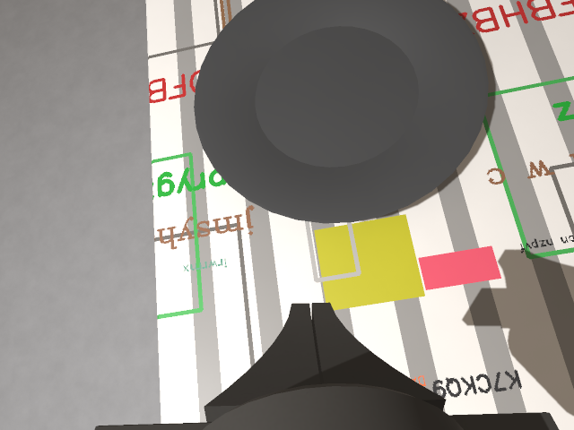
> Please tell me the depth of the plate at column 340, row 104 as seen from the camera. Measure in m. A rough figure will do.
0.39
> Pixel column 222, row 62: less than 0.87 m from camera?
Yes
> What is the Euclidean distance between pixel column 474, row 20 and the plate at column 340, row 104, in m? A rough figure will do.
0.14
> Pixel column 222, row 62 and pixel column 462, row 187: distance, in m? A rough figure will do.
0.23
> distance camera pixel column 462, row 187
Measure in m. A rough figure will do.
0.35
